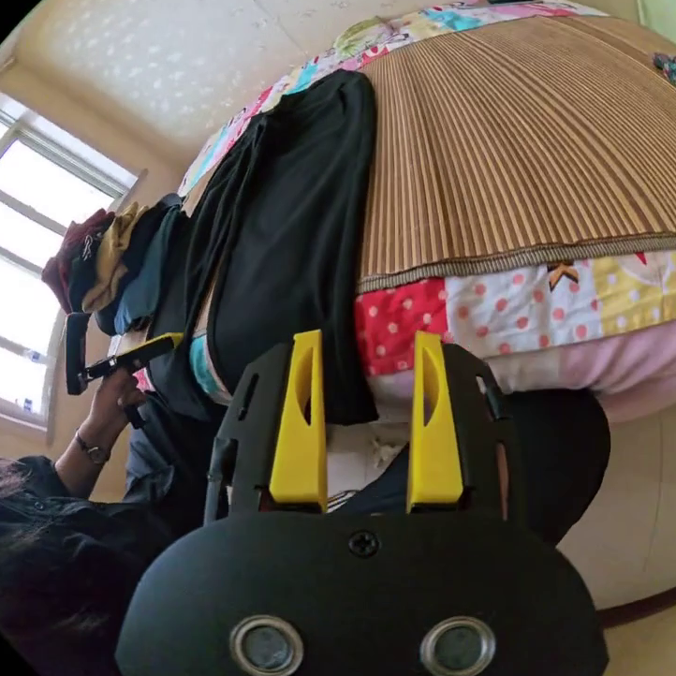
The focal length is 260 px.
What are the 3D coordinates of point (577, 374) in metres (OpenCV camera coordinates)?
(0.182, 0.027, 0.147)

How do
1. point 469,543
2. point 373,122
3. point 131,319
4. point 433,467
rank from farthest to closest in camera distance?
point 131,319, point 373,122, point 433,467, point 469,543

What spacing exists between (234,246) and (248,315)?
19.5 cm

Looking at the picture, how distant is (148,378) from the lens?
1.927 feet

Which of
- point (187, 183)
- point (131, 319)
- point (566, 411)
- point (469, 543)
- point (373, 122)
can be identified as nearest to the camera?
point (469, 543)

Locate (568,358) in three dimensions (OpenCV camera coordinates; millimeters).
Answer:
(169, 14, 146)

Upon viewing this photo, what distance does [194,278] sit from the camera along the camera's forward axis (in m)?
0.494

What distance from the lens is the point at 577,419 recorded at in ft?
0.501

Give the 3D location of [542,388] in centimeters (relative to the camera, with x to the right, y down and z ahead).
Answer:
(16.8, 4.1, 17.3)

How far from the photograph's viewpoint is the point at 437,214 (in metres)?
0.213

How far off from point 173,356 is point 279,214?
1.084ft

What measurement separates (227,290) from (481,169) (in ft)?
1.237

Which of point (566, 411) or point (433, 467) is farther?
point (566, 411)

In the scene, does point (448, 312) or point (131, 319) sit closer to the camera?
point (448, 312)

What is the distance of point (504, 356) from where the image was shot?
0.171 m

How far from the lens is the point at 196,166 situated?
4.241 ft

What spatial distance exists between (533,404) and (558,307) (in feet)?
0.273

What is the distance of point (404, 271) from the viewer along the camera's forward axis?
21.0cm

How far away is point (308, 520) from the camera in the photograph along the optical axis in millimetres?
48

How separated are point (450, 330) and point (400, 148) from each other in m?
0.257

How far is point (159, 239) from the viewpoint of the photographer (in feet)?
2.204

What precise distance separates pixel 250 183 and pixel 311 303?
41.5 cm

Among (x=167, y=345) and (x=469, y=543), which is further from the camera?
(x=167, y=345)
